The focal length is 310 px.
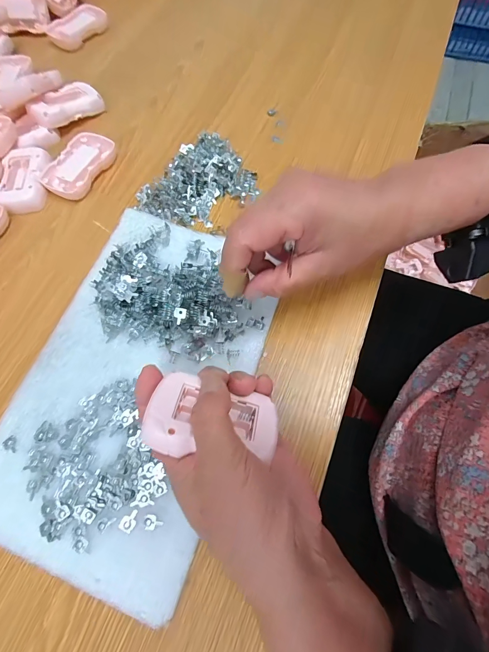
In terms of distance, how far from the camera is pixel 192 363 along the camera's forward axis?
0.269m

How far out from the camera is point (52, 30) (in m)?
0.471

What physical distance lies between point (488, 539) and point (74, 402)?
32.2 cm

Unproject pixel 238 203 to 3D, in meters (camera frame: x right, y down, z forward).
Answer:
(-0.007, -0.135, 0.348)

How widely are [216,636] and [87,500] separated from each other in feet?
0.419

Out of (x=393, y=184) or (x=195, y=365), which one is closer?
(x=393, y=184)

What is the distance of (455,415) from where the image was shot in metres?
0.276

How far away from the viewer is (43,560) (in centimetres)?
22.3

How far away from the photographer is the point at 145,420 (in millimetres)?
189

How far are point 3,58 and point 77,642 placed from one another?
26.75 inches

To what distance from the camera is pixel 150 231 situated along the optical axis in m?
0.321

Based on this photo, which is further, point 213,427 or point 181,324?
point 181,324

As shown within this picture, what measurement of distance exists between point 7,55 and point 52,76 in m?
0.133

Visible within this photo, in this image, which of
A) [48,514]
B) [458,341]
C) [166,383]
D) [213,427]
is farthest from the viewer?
[458,341]

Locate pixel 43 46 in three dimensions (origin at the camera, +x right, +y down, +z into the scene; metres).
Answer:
(-0.308, -0.427, 0.480)

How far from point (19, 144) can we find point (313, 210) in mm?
396

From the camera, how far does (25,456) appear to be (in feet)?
0.819

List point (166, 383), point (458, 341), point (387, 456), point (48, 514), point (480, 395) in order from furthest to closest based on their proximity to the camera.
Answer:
1. point (458, 341)
2. point (387, 456)
3. point (480, 395)
4. point (48, 514)
5. point (166, 383)

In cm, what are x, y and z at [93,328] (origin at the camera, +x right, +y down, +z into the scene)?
(-13.8, 0.2, 28.8)

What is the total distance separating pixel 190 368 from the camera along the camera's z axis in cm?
26.7

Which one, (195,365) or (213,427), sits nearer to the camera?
(213,427)

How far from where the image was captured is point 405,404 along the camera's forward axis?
0.333 meters

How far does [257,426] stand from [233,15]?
1.063 m
